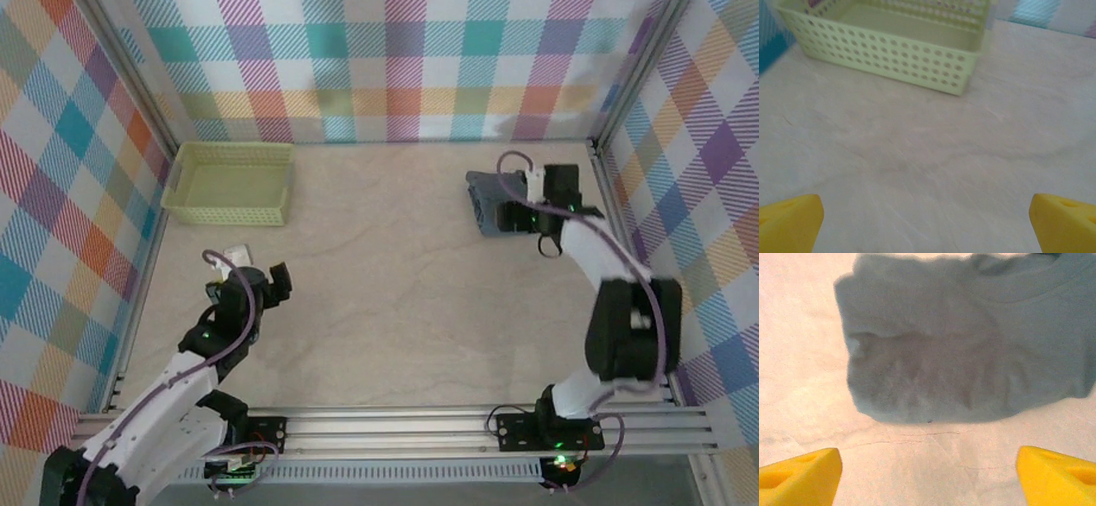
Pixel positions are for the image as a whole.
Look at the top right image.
**For the next grasp on the basket at pixel (890,58), shift left or shift right?**
Left

**Still short of the basket at pixel (890,58) after the jaws advance 9 cm straight ahead?**
Yep

